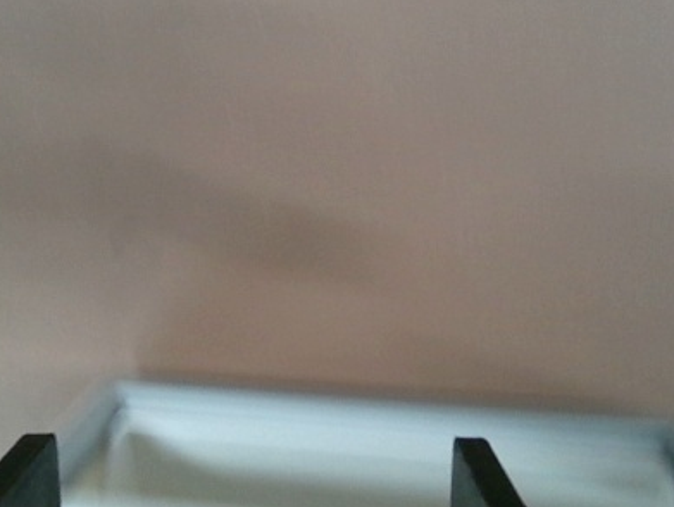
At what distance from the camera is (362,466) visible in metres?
0.32

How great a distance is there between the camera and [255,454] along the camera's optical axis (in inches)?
12.95

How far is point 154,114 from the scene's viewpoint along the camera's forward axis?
0.29 metres

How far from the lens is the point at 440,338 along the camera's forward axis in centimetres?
31.4

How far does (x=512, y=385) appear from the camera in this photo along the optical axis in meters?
0.32

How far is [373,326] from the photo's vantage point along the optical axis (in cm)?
31.7

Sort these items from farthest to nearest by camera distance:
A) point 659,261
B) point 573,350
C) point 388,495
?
point 388,495, point 573,350, point 659,261

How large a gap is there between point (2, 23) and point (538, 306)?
0.894 feet

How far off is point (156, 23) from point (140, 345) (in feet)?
0.54

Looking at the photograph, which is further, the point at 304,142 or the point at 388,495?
the point at 388,495

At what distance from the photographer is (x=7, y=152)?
0.32m

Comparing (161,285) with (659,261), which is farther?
(161,285)

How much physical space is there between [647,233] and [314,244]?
0.458 ft

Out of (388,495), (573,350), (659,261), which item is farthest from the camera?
(388,495)

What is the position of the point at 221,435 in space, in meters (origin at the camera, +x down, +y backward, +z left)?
(0.088, -0.327, 0.057)

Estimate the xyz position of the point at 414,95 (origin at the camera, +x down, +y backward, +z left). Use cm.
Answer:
(-6.5, -27.3, -3.1)

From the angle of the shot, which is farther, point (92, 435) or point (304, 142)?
point (92, 435)

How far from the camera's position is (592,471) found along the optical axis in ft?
0.99

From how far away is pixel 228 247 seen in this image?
315mm

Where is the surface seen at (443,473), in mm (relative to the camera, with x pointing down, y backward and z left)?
(101, -316, -49)

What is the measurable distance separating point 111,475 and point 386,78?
8.80 inches

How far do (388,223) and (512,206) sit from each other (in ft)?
0.17

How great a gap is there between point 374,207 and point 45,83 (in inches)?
6.39
